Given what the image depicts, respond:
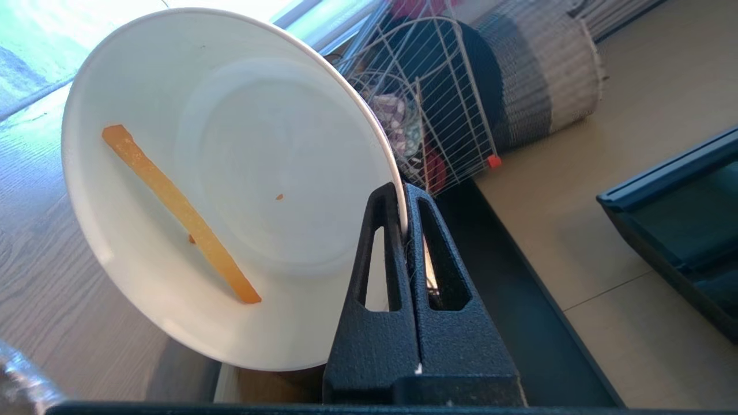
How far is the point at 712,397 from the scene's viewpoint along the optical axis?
55.8cm

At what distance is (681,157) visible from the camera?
71.2 cm

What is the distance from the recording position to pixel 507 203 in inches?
39.98

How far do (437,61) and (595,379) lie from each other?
2.463ft

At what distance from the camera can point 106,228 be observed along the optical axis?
14.4 cm

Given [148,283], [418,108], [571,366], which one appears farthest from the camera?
[418,108]

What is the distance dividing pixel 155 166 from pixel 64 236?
0.67 m

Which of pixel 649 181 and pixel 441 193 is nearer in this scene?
pixel 649 181

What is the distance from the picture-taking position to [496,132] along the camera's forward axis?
101.4cm

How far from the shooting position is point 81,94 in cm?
12.1

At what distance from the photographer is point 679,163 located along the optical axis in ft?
2.31

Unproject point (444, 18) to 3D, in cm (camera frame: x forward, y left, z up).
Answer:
(84.5, -17.0, 43.8)

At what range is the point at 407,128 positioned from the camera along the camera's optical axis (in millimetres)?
993

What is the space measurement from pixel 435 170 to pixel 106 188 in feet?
3.19

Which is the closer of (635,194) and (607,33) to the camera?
(635,194)

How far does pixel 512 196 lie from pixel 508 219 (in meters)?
0.08

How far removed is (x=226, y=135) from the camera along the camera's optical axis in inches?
6.42

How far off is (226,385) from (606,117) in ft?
3.64

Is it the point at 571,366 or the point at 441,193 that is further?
the point at 441,193

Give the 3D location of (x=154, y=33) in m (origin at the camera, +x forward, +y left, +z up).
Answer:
(0.114, 0.067, 0.055)

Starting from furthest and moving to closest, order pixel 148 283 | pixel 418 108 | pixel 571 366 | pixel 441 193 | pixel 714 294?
pixel 441 193
pixel 418 108
pixel 571 366
pixel 714 294
pixel 148 283

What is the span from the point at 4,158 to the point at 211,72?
2.422ft

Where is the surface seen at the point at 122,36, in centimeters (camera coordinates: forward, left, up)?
(11.2, 7.6, 5.3)
